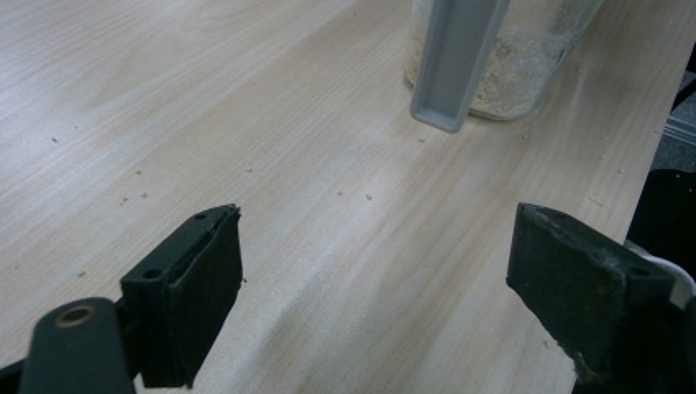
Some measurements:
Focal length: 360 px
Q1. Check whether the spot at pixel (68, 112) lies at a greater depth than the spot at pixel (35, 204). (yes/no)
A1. Yes.

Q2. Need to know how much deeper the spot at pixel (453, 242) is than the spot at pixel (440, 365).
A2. 2.4 cm.

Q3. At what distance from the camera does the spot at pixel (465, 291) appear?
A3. 13.1 cm.

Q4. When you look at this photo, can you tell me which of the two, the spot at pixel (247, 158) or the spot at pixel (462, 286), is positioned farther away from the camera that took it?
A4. The spot at pixel (247, 158).

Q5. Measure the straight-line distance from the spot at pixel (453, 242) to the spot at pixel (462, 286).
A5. 1.8 cm.

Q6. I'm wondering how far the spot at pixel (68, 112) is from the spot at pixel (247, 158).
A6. 9.9 cm.

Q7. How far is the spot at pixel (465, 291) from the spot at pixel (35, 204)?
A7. 17.9 cm.

